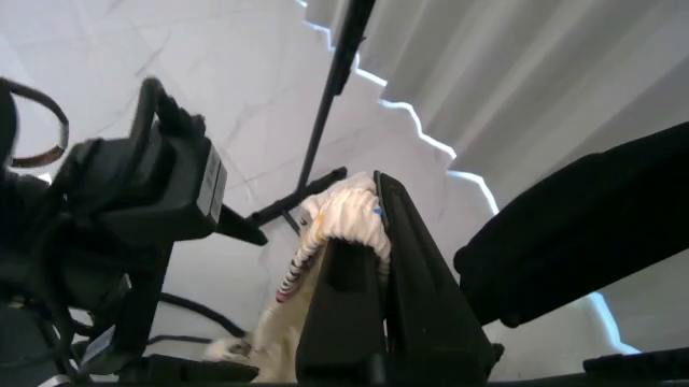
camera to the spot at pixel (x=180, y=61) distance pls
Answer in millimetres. Around 1205 millimetres.
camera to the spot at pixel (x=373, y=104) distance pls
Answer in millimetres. Around 1380 millimetres.
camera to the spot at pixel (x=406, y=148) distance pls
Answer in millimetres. Around 1301 millimetres.
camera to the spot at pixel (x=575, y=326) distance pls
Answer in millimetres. Around 1104 millimetres.
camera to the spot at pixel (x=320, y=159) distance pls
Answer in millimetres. Around 1183 millimetres.
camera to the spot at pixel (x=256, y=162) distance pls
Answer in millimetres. Around 1099 millimetres.
